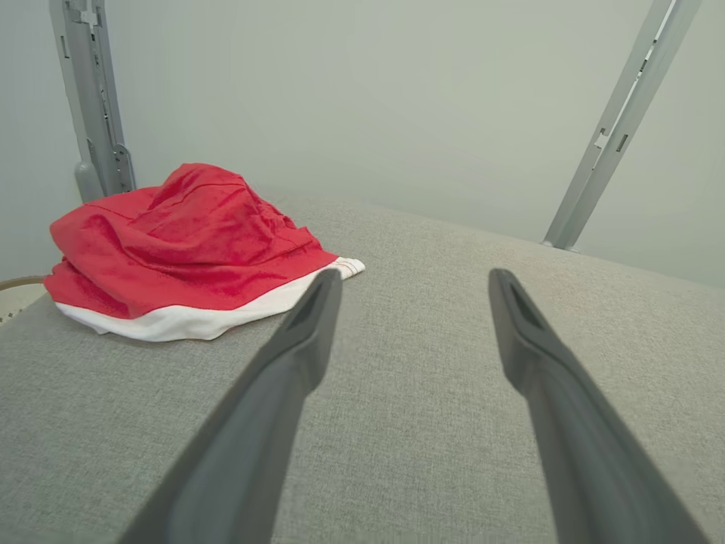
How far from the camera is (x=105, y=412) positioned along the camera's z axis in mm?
237

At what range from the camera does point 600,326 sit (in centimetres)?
34.7

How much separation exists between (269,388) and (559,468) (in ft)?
0.17

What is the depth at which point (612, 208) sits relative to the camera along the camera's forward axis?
73.4 cm

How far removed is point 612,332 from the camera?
1.130 feet

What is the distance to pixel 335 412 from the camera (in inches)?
9.86

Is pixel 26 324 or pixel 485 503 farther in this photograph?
pixel 26 324

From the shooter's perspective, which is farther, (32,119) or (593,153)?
(593,153)

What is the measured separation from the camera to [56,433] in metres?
0.23

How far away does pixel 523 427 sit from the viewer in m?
0.25

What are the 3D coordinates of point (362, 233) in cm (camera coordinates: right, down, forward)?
(0.0, -4.6, 43.7)

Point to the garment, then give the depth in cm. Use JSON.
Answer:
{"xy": [185, 248], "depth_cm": 29.0}

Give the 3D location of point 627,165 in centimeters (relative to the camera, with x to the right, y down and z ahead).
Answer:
(53.7, -21.6, 68.0)

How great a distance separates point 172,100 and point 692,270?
1.21 metres

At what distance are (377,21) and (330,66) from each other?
0.382 ft

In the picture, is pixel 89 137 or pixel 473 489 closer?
pixel 473 489

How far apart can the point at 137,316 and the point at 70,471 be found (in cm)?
9.9

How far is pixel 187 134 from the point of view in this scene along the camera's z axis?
0.82 m
